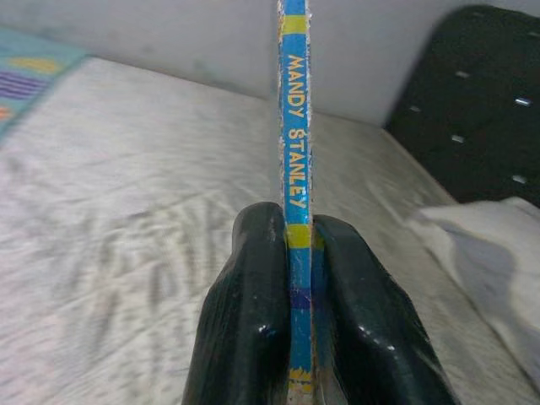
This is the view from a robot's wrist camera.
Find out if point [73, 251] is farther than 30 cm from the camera yep
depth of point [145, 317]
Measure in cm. around 47.5 cm
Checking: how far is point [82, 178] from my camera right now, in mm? around 670 mm
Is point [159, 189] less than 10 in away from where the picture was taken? nope
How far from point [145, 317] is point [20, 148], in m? around 0.475 m
